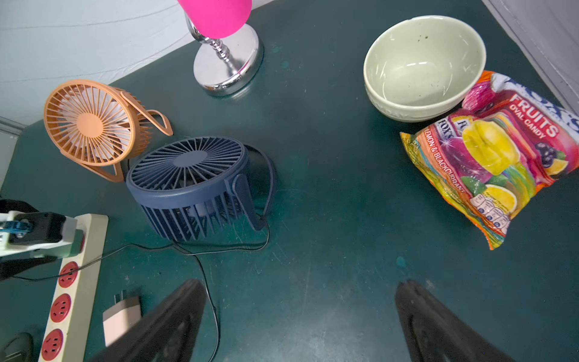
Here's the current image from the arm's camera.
Seen from the camera, does the orange desk fan seen at (97,121) have to move closer or farther to get over to the candy bag seen at (501,148)?
closer
Which sideways move, left or right, gets the gripper away from the candy bag seen at (501,148)?
left
quick one: does the navy desk fan seen at (188,184) move right or left to get to the candy bag seen at (501,148)?
right
How far should the navy desk fan seen at (188,184) move left/right, up/down and forward/back, in the camera's frame, to reach where the orange desk fan seen at (97,121) is?
21.5cm to the left / 9.1cm up / 12.4cm forward
